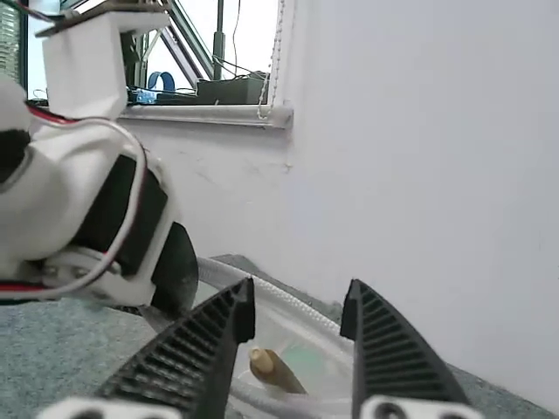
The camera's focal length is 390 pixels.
- How far away does the point at x=468, y=138 sit from the point where this was shot in cm? Return JSON.
- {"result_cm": 39.7}
- At what distance from the camera does the point at x=540, y=152 appear in cm? Return JSON.
- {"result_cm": 35.1}
- What's the as-the-crow-flies distance from the point at x=498, y=380 to the point at x=138, y=394 in cm? Return JSON.
- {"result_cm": 39.6}
